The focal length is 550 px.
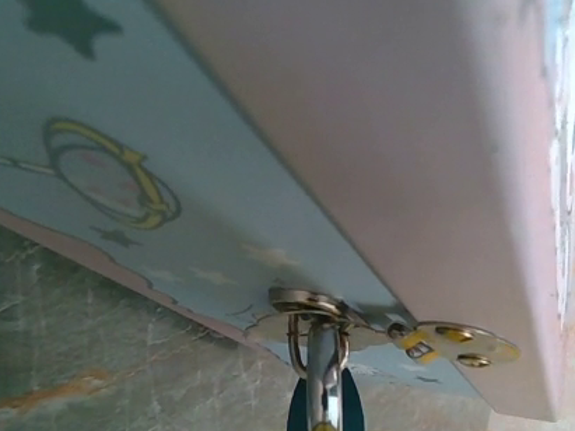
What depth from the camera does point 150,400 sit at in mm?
131

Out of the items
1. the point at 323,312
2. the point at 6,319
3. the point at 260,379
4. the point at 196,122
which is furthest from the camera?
the point at 260,379

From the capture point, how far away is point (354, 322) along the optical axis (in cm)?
7.9

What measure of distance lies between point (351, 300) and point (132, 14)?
47 millimetres

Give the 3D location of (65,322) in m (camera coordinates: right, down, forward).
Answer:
(-0.044, 0.021, 0.109)

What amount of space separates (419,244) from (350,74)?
2.4cm

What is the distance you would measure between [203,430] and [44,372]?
57mm

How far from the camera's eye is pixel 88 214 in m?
0.07

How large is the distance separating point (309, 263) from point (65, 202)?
0.099 feet

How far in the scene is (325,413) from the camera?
73 millimetres

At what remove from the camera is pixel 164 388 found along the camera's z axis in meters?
0.14

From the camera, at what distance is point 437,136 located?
43 mm

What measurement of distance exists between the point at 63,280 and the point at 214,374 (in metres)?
0.06

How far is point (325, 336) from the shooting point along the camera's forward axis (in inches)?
2.98

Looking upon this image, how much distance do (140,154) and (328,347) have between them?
0.126ft

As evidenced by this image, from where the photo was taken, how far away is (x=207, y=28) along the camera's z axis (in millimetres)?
38

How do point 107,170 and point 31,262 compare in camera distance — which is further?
point 31,262

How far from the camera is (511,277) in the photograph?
0.06m

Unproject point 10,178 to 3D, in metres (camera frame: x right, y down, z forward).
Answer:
(-0.032, -0.004, 0.065)

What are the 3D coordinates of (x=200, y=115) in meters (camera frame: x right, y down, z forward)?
(-0.007, -0.008, 0.045)

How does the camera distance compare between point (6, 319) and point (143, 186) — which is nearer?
point (143, 186)

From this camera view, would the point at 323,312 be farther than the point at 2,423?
No

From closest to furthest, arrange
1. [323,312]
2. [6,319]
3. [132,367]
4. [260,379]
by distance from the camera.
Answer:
[323,312]
[6,319]
[132,367]
[260,379]
